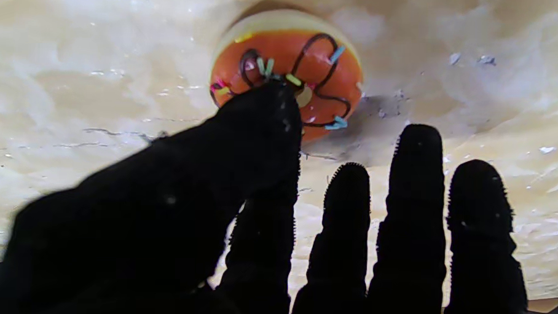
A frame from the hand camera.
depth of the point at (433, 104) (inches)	5.1
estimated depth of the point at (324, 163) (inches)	6.5
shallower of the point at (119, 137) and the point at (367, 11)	point at (367, 11)
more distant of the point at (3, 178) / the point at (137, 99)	point at (3, 178)
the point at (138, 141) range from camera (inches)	6.1
